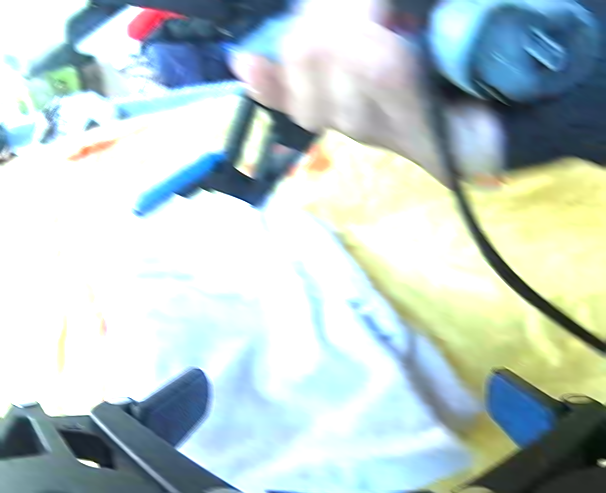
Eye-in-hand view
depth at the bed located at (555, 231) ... 29.0 cm.
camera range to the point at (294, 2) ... 16.4 cm.
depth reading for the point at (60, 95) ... 195.3 cm.
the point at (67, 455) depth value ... 6.6 cm.
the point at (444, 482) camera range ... 14.5 cm.
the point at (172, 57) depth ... 145.5 cm.
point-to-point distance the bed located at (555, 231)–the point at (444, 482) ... 22.7 cm.
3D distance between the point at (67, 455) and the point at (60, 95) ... 242.8 cm.
